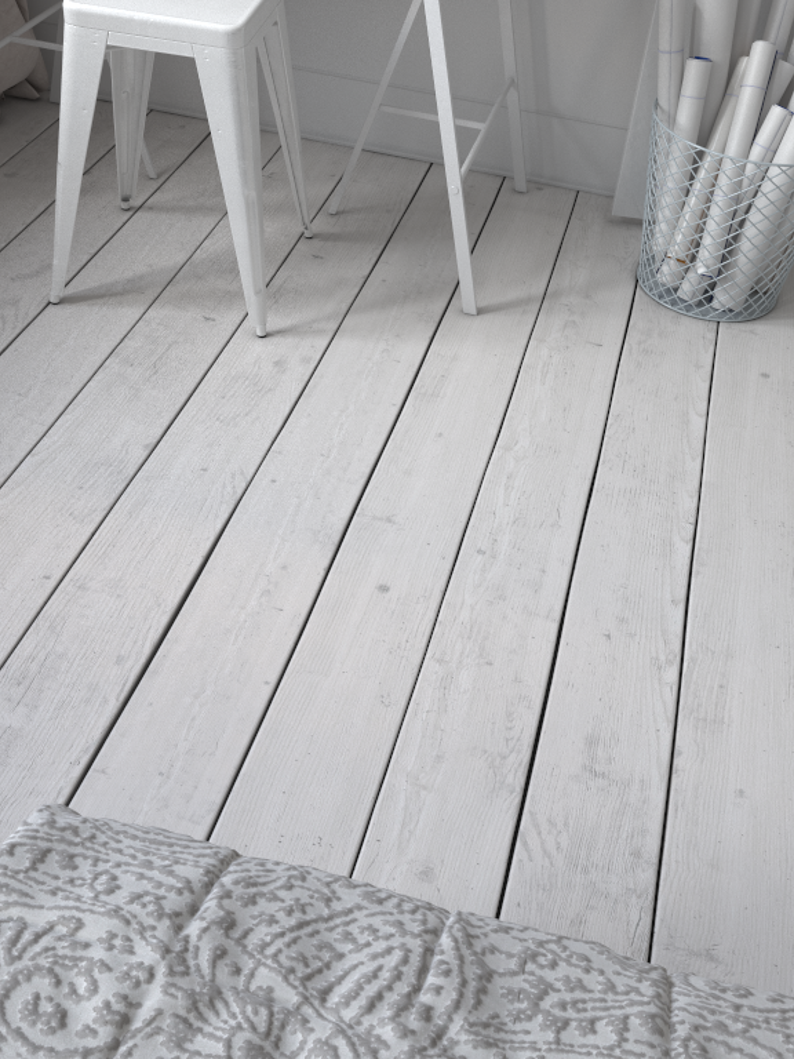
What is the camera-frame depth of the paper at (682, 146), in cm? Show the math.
Opposite edges: (701, 57), (658, 260)
Actual size across the view ≈ 40.0 cm
Size in the image = √((701 - 658)² + (260 - 57)²) = 208 px
Focal length ≈ 1220 px
Distance = focal length · actual size / size in the image = 1220 · 40.0 / 208 = 234.6 cm
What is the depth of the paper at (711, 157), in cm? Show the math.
Opposite edges: (747, 58), (665, 281)
Actual size across the view ≈ 45.8 cm
Size in the image = √((747 - 665)² + (281 - 58)²) = 238 px
Distance = focal length · actual size / size in the image = 1220 · 45.8 / 238 = 234.8 cm
